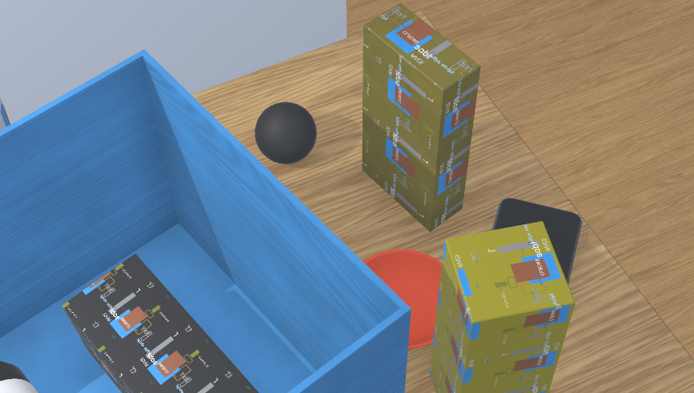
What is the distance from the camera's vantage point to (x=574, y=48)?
7.424 ft

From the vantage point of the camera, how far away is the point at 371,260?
0.969 meters

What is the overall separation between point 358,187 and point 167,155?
0.197 metres

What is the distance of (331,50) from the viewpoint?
1.153 m

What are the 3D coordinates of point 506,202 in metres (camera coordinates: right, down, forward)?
(0.145, 0.006, 1.025)

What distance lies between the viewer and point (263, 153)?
1042 mm

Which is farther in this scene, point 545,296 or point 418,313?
point 418,313

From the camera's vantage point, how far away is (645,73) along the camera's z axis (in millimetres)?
2222

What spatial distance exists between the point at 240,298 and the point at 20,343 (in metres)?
0.188

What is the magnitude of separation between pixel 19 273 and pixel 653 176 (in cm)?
142.6

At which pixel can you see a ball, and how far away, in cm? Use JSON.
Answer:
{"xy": [286, 133], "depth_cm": 102.1}

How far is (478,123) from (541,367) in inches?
13.54

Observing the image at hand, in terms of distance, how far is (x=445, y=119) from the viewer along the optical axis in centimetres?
89.6

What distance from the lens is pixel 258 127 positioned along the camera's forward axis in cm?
103.5

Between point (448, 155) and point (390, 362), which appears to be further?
point (448, 155)

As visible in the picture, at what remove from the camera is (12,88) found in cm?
127.7

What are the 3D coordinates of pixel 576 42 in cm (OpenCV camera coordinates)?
(46.4, -31.2, 227.4)

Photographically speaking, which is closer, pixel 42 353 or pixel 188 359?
pixel 188 359
